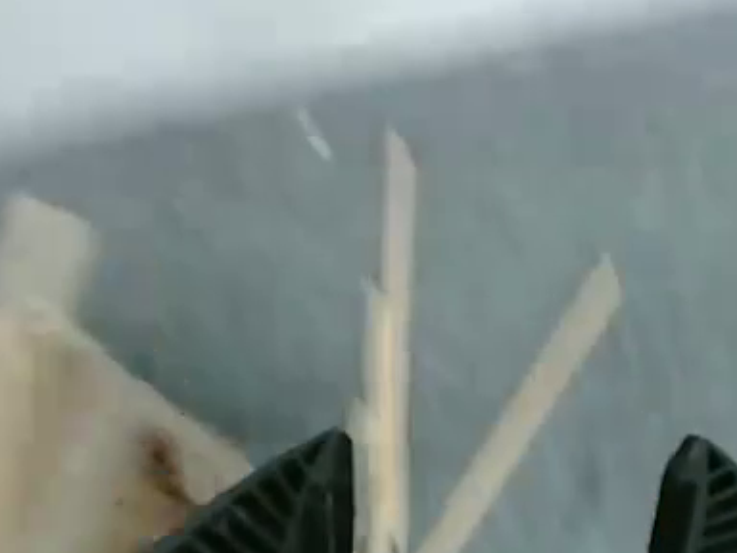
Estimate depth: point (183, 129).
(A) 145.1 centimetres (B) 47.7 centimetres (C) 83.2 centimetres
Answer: B
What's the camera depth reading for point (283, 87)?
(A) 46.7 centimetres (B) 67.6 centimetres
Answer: A
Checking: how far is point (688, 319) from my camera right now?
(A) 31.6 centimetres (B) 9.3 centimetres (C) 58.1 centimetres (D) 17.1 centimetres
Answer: A
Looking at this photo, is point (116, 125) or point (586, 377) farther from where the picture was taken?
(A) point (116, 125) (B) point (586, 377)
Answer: A
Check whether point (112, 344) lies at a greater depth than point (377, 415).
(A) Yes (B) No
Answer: A
